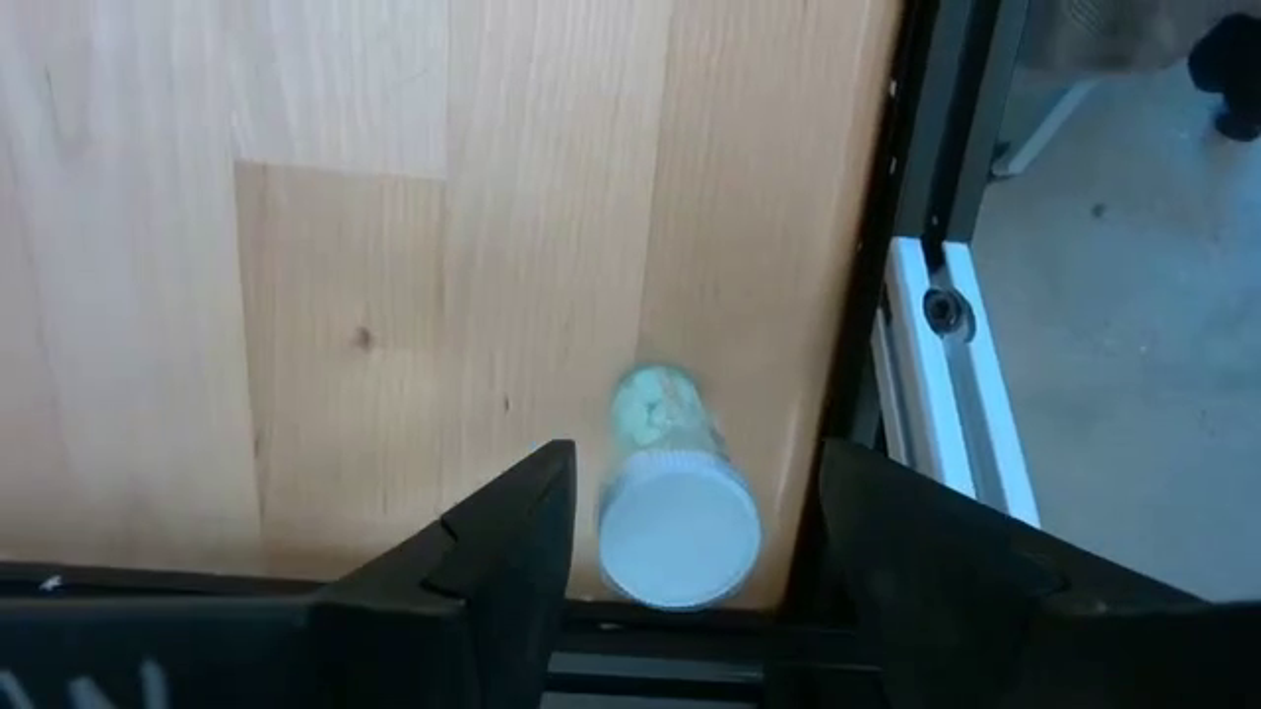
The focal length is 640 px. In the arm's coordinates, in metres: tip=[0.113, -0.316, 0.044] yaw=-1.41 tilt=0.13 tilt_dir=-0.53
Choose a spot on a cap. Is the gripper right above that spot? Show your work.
Cap: at (680, 528)
Where the gripper would land: (695, 471)
Error right in the image ≈ -0.004 m
Error up in the image ≈ -0.005 m
Image right, in the arm's axes = (cos(yaw), sin(yaw)) = (cos(-1.41), sin(-1.41)) = (0.160, -0.987)
Image up, in the arm's axes = (-sin(yaw), cos(yaw)) = (0.987, 0.160)
Move = error right * image right + error up * image up = -0.004 * (0.160, -0.987) + (-0.005) * (0.987, 0.160) = (-0.006, 0.003) m
Goal = tip + move = (0.113, -0.316) + (-0.006, 0.003) = (0.107, -0.313) m
Length of the move = sqrt((-0.006)^2 + 0.003^2) = 0.007 m
Lined up (within 0.02 m)? 0.007 < 0.02, so yes
